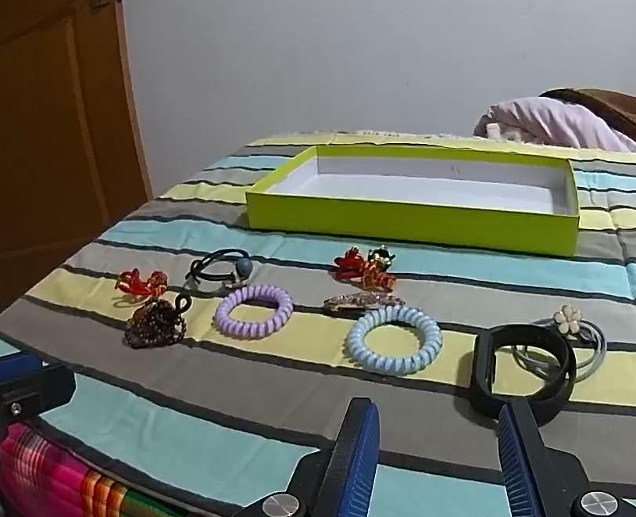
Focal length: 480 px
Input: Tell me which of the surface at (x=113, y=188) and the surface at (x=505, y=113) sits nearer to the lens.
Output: The surface at (x=505, y=113).
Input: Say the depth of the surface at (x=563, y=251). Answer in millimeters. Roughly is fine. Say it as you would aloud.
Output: Three hundred twenty-three millimetres.
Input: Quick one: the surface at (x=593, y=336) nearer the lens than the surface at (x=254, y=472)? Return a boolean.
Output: False
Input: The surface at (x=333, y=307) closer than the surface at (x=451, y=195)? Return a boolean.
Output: True
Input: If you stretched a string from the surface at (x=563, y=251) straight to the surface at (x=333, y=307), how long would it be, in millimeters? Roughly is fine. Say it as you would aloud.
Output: One hundred seventy-six millimetres.
